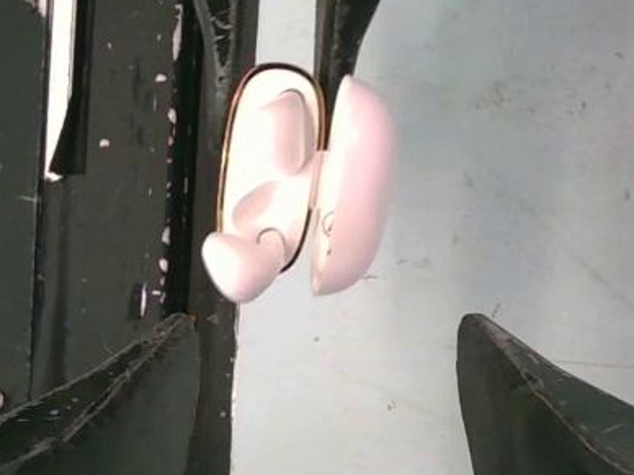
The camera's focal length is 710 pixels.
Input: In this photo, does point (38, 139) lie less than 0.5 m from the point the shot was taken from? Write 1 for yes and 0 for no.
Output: 1
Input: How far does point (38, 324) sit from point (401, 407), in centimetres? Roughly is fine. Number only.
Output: 17
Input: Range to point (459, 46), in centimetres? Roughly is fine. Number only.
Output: 31
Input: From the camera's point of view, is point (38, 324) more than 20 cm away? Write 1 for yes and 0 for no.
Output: 1
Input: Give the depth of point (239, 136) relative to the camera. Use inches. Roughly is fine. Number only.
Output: 7
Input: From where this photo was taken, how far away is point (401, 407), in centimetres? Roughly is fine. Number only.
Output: 32
